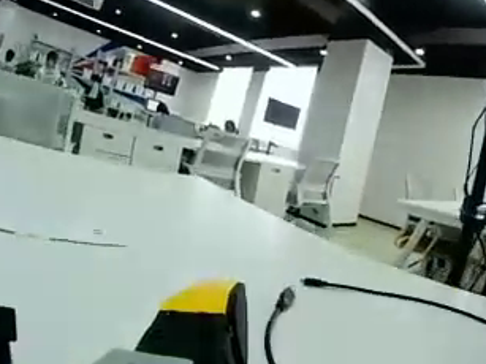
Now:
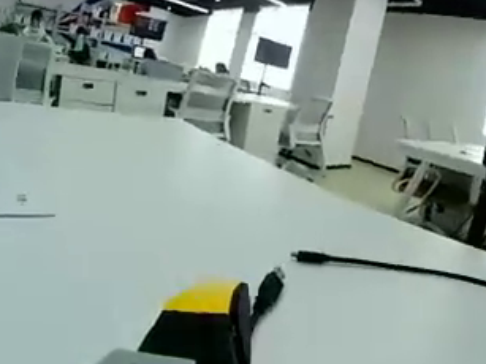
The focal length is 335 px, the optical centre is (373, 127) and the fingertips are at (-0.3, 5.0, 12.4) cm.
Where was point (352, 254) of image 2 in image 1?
[346, 282]
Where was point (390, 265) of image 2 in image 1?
[378, 291]
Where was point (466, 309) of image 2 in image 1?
[451, 335]
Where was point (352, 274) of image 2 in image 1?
[346, 299]
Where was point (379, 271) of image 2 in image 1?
[369, 297]
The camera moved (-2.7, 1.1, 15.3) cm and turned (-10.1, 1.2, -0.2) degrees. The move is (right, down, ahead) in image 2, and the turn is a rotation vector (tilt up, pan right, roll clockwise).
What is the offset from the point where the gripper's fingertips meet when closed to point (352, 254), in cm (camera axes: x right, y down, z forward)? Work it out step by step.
In image 1: (346, 282)
Lens distortion: too large to triangulate
Depth ≈ 35.6 cm
Right of the camera ≈ -2.4 cm
Down from the camera ≈ 14.2 cm
Offset = (right, down, depth) − fingertips = (-2.4, 14.2, 35.6) − (-0.3, 5.0, 12.4) = (-2.1, 9.2, 23.2) cm
Between the fingers? no
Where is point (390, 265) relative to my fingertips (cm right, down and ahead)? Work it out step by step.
In image 1: (378, 291)
Lens distortion: too large to triangulate
Depth ≈ 33.4 cm
Right of the camera ≈ 1.7 cm
Down from the camera ≈ 14.6 cm
Offset = (right, down, depth) − fingertips = (1.7, 14.6, 33.4) − (-0.3, 5.0, 12.4) = (2.0, 9.6, 21.0) cm
Between the fingers? no
